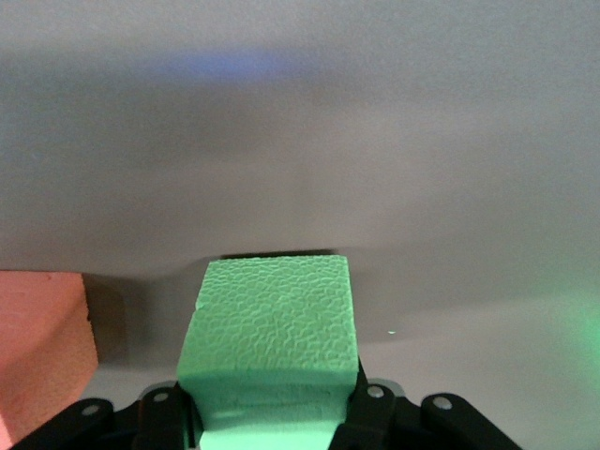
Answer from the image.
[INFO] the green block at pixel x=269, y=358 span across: 5.6 cm
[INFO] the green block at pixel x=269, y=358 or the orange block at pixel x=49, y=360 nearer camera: The green block
